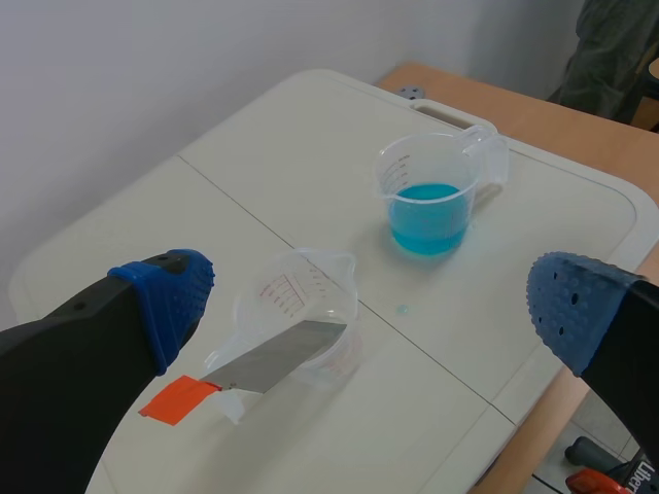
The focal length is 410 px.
Q1. Is the spot at (614, 432) in front of the spot at (343, 56), as seen from the camera? Reply YES or NO.
A1. NO

Q2. Looking at this photo, is the spot at (563, 454) farther from the camera than the spot at (49, 412)? Reply YES or NO.
A2. YES

Q3. Which of the spot at (608, 48) and the spot at (514, 83) is at the greater distance from the camera?
A3. The spot at (514, 83)

Q4. the spot at (60, 252) further than 30 centimetres from cam
Reply YES or NO.
A4. YES

Q5. What distance is there between the spot at (563, 454) and the spot at (60, 252)? Roughly is fine. Write numbers in words.
A5. One hundred twenty-three centimetres

